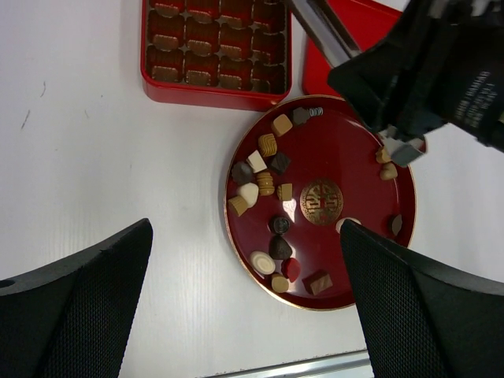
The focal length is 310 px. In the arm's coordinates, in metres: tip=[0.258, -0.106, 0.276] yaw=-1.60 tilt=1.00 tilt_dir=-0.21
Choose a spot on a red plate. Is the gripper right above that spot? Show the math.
Red plate: at (331, 149)
Spot straight below the gripper: (191, 224)
Gap right in the image ≈ 0.205 m
Gap up in the image ≈ 0.111 m
Image right, in the arm's axes = (cos(yaw), sin(yaw)) = (cos(-1.60), sin(-1.60)) = (-0.029, -1.000)
Image up, in the arm's axes = (-sin(yaw), cos(yaw)) = (1.000, -0.029)
Move = gap right × image right + gap up × image up = 0.205 × (-0.029, -1.000) + 0.111 × (1.000, -0.029) = (0.105, -0.208) m
New position = tip + move = (0.258, -0.106) + (0.105, -0.208) = (0.363, -0.314) m
Length of the move = √(0.105² + (-0.208)²) = 0.233 m
Lined up (within 0.02 m)? 0.233 ≥ 0.02, so no
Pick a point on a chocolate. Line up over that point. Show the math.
Chocolate: at (280, 251)
Spot straight below the gripper: (191, 224)
Gap right in the image ≈ 0.117 m
Gap up in the image ≈ -0.037 m
Image right, in the arm's axes = (cos(yaw), sin(yaw)) = (cos(-1.60), sin(-1.60)) = (-0.029, -1.000)
Image up, in the arm's axes = (-sin(yaw), cos(yaw)) = (1.000, -0.029)
Move = gap right × image right + gap up × image up = 0.117 × (-0.029, -1.000) + (-0.037) × (1.000, -0.029) = (-0.040, -0.116) m
New position = tip + move = (0.258, -0.106) + (-0.040, -0.116) = (0.218, -0.222) m
Length of the move = √((-0.040)² + (-0.116)²) = 0.123 m
Lined up before moving (within 0.02 m)? 0.123 ≥ 0.02, so no
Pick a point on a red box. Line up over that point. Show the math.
Red box: at (230, 61)
Spot straight below the gripper: (191, 224)
Gap right in the image ≈ 0.045 m
Gap up in the image ≈ 0.219 m
Image right, in the arm's axes = (cos(yaw), sin(yaw)) = (cos(-1.60), sin(-1.60)) = (-0.029, -1.000)
Image up, in the arm's axes = (-sin(yaw), cos(yaw)) = (1.000, -0.029)
Move = gap right × image right + gap up × image up = 0.045 × (-0.029, -1.000) + 0.219 × (1.000, -0.029) = (0.218, -0.051) m
New position = tip + move = (0.258, -0.106) + (0.218, -0.051) = (0.476, -0.157) m
Length of the move = √(0.218² + (-0.051)²) = 0.224 m
Lined up before moving (within 0.02 m)? 0.224 ≥ 0.02, so no
